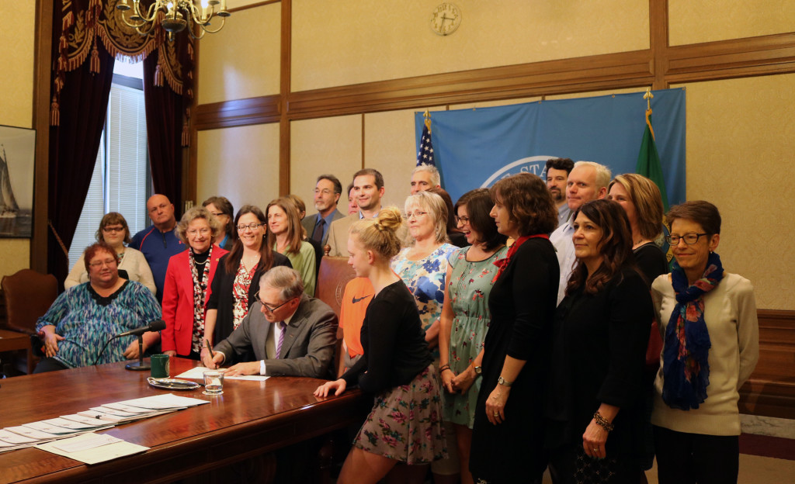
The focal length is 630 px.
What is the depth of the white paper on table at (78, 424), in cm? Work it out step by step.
Edges: (42, 420), (114, 424)
True span ≈ 23.3 cm
Apparent span = sqrt((114 - 42)^2 + (424 - 420)^2) = 72 px
Distance = focal length * true span / apparent span = 630 * 23.3 / 72 = 203.9 cm
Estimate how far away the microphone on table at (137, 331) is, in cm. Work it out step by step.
Edges: (113, 337), (165, 324)
True span ≈ 24.4 cm
Apparent span = sqrt((165 - 113)^2 + (337 - 324)^2) = 54 px
Distance = focal length * true span / apparent span = 630 * 24.4 / 54 = 284.7 cm
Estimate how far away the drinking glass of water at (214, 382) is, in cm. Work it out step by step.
Edges: (213, 369), (213, 394)
True span ≈ 9.8 cm
Apparent span = 394 - 369 = 25 px
Distance = focal length * true span / apparent span = 630 * 9.8 / 25 = 247.0 cm
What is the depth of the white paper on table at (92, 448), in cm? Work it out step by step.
Edges: (35, 447), (149, 448)
True span ≈ 32.1 cm
Apparent span = sqrt((149 - 35)^2 + (448 - 447)^2) = 114 px
Distance = focal length * true span / apparent span = 630 * 32.1 / 114 = 177.4 cm
